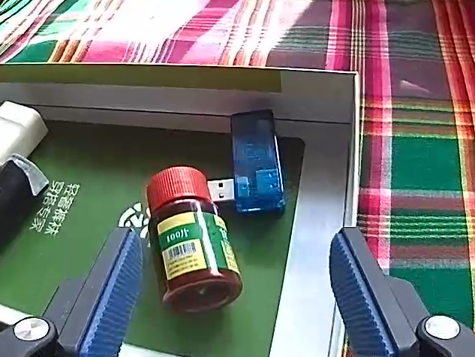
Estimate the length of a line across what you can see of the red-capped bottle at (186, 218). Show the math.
Real size ~ 6.1 cm
Edges: (175, 166), (206, 311)
Apparent size = sqrt((206 - 175)**2 + (311 - 166)**2) = 148 px
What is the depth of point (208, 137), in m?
0.246
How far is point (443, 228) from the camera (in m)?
0.190
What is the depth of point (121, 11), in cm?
35.3
